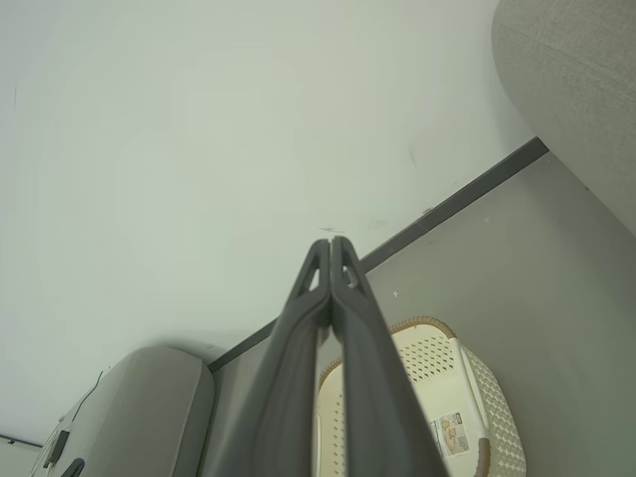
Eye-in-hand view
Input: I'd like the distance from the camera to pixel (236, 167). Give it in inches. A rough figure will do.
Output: 17 in
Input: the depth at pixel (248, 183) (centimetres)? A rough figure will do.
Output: 44 cm
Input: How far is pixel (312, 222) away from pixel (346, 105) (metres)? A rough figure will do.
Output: 0.16 m
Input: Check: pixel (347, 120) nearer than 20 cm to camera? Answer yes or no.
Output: no
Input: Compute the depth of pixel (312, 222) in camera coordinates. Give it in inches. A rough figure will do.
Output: 19 in
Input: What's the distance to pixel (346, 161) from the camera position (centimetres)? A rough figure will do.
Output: 43 cm
